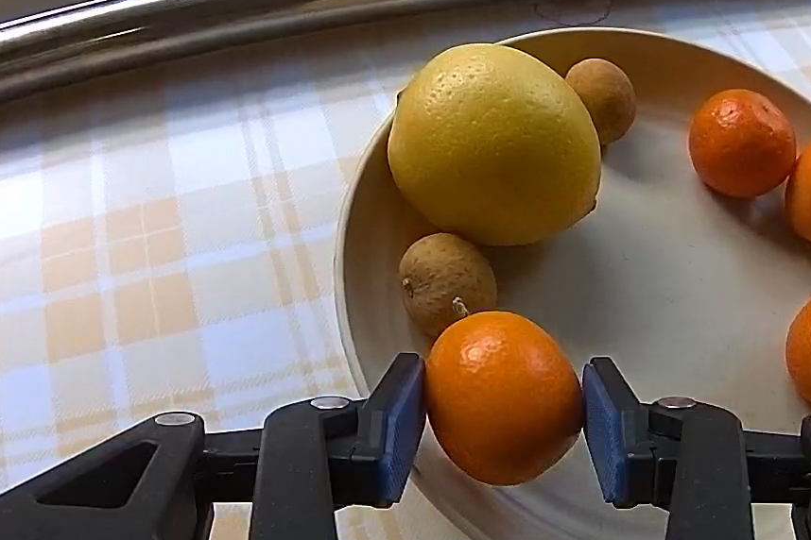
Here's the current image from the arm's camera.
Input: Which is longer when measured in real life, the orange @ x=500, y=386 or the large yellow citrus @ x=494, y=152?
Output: the large yellow citrus
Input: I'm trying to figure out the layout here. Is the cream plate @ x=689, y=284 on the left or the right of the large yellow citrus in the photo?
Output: right
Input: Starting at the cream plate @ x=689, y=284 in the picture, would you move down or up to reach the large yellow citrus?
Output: up
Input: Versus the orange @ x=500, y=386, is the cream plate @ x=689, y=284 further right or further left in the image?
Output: right
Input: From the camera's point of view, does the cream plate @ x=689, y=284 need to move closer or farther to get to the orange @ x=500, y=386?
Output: closer
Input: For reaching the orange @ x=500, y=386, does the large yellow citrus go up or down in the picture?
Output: down
